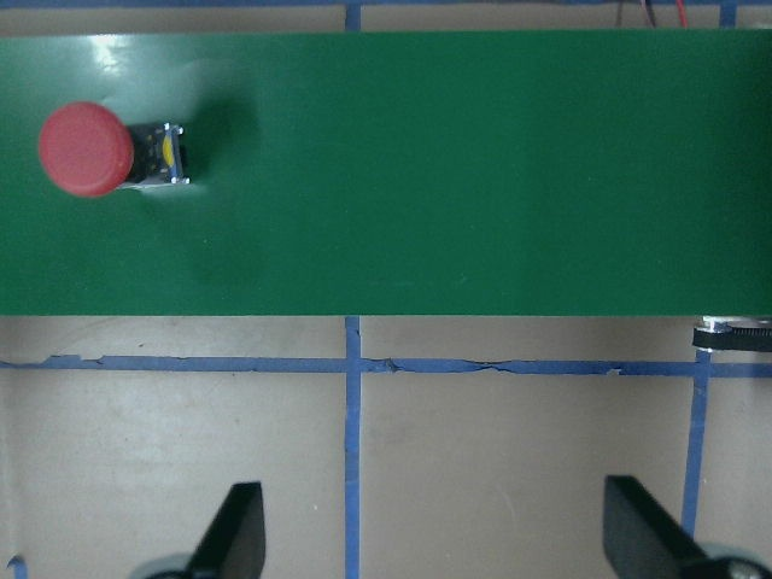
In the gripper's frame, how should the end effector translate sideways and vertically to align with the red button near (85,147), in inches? You'd move 5.9 inches to the left and 4.4 inches up.
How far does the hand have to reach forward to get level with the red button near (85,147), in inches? Around 4.1 inches to go.
